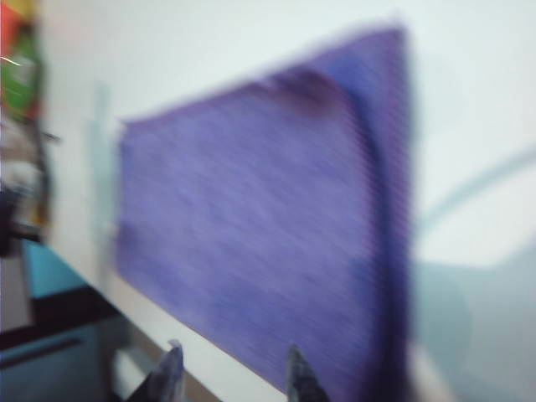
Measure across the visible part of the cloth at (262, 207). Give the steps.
Physical size ≈ 15.2 cm
Edges: (261, 377), (263, 77)
Size in pixels = √((263 - 261)² + (377 - 77)²) = 300 px
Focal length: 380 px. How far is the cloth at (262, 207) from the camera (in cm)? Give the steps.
Distance from the camera = focal length × physical size / size in pixels = 380 × 15.2 / 300 = 19.3 cm
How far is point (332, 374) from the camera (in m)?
0.159
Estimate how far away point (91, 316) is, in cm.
296.6
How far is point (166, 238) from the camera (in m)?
0.285
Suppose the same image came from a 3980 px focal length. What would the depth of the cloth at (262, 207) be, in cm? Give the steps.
Distance from the camera = focal length × physical size / size in pixels = 3980 × 15.2 / 300 = 201.7 cm
